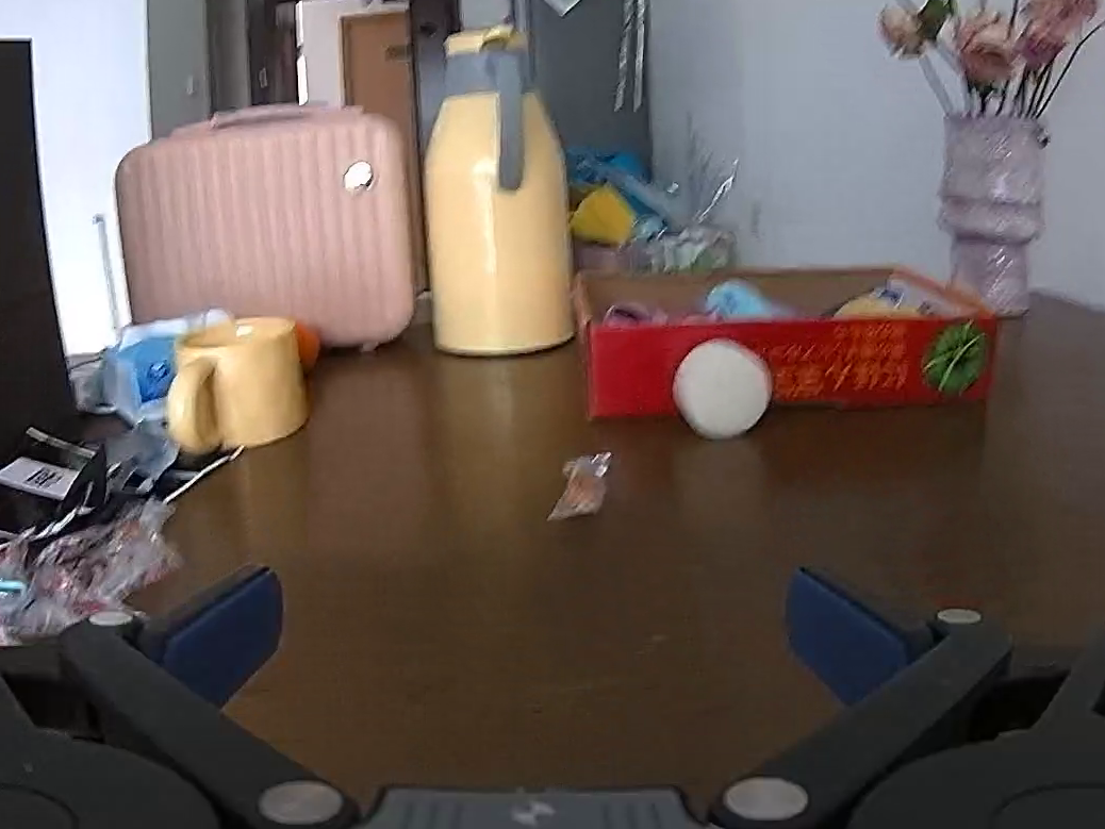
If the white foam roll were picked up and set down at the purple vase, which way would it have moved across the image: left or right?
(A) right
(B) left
(A) right
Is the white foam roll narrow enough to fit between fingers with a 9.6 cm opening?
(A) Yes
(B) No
(A) Yes
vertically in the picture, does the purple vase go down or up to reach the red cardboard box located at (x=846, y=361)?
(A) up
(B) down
(B) down
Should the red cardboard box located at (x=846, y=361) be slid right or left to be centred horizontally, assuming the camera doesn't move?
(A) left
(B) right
(A) left
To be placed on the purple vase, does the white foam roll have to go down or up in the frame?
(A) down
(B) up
(B) up
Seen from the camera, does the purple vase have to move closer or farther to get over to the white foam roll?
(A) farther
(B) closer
(B) closer
